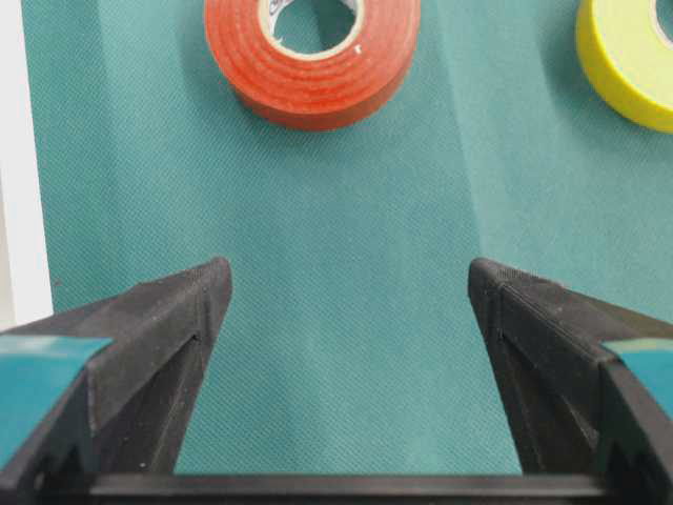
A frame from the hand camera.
distance from camera to the red-orange roll at column 315, row 64?
=> 22.6 cm
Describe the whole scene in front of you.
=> A red-orange roll of tape and a yellow roll, both cut off by the edge of the view, lie on a teal, fabric-like surface. A white strip runs down the left side. My gripper's two dark fingers are open at the bottom, with nothing between them but the bare surface.
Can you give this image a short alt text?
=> Two rolls of tape, one red-orange and one yellow, lie on a teal surface beyond an open black gripper.
How far would I have to move to get from pixel column 446, row 204 to the red-orange roll at column 315, row 64 in a straight line?
=> 6.6 cm
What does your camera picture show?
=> It shows my open black gripper over a teal surface, with a red-orange tape roll and a yellow roll lying near the far edge.
